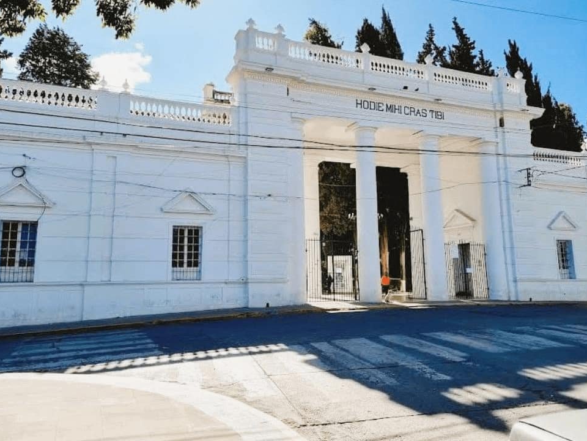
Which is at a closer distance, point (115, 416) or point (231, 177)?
point (115, 416)

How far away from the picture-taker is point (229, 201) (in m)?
16.6

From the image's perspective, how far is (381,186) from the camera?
27.7 meters

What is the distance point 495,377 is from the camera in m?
6.88

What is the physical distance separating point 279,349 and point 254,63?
11.7 metres

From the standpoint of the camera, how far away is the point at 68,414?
5011 millimetres

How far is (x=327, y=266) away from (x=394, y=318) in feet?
39.5

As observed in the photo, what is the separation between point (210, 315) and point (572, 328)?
10156mm

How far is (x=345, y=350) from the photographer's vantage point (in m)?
8.81

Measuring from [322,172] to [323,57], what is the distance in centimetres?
953

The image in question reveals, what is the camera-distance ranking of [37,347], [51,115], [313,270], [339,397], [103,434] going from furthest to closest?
[313,270], [51,115], [37,347], [339,397], [103,434]

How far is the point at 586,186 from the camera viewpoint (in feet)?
76.1

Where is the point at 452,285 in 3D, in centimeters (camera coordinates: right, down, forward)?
(810, 331, 2294)

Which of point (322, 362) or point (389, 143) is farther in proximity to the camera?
point (389, 143)

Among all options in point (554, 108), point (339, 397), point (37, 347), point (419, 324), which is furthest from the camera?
point (554, 108)

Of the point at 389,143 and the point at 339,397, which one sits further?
the point at 389,143

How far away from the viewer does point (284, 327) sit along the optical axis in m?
12.0

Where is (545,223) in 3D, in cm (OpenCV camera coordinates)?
(1227, 16, 2206)

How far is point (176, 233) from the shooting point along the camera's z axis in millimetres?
16023

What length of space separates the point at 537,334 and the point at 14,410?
1068cm

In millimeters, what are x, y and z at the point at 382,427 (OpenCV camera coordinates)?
(963, 2240, 4877)

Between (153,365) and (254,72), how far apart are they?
489 inches

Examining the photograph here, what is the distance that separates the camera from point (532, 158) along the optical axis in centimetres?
2216
